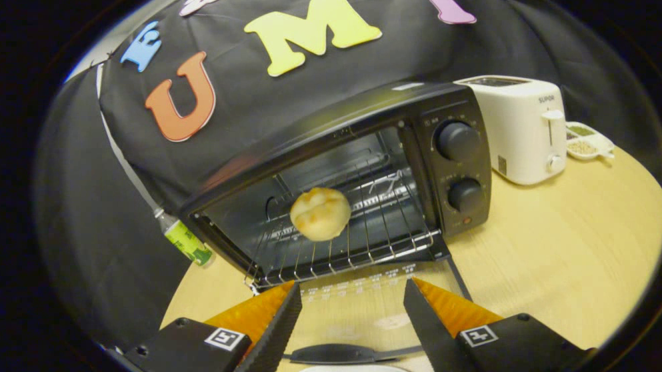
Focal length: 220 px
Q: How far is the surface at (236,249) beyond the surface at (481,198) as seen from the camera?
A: Along the optical axis, the surface at (236,249) is offset behind the surface at (481,198) by 3.3 inches.
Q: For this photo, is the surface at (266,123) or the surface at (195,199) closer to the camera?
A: Between the surface at (266,123) and the surface at (195,199), the one that comes first in depth is the surface at (195,199).
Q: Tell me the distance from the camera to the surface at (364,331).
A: From the viewpoint of this photo, the surface at (364,331) is 6.9 inches away.
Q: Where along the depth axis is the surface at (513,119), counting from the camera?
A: The surface at (513,119) appears at a camera distance of 7.1 inches.
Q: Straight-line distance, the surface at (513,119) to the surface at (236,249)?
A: From the surface at (513,119) to the surface at (236,249) it is 15.4 inches.
